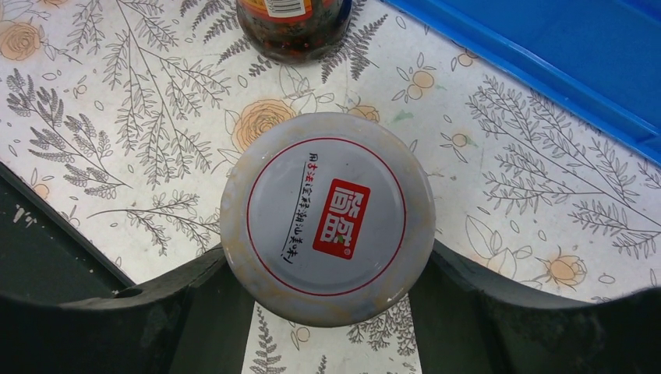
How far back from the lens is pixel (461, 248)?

About 7.3 inches

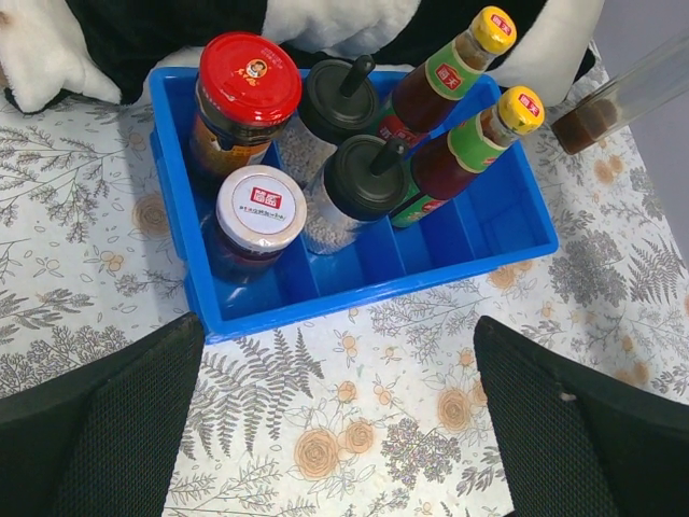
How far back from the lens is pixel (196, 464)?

About 13.5 inches

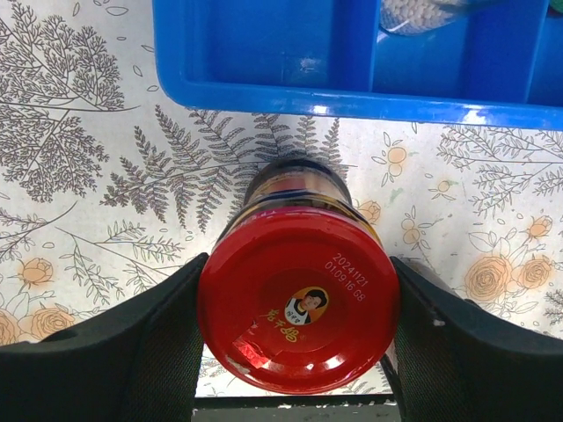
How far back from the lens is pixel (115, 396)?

About 2.7 inches

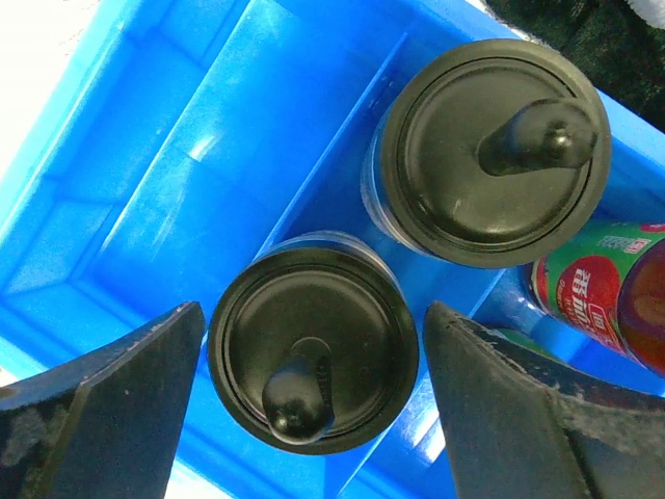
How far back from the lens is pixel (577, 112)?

About 3.3 inches

